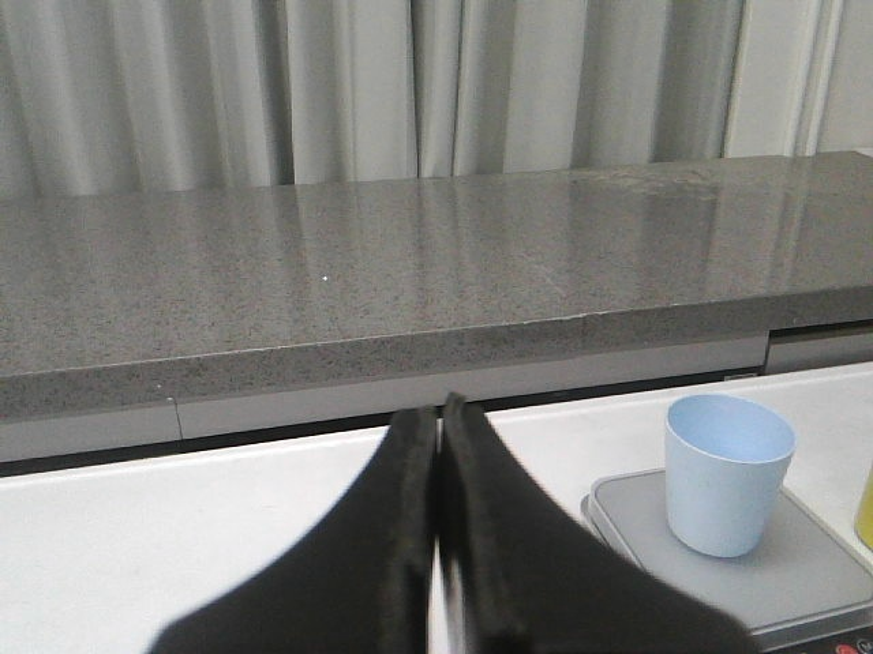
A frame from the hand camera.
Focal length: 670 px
Estimate the actual length of the cup at (726, 493). Answer: 10.0 centimetres
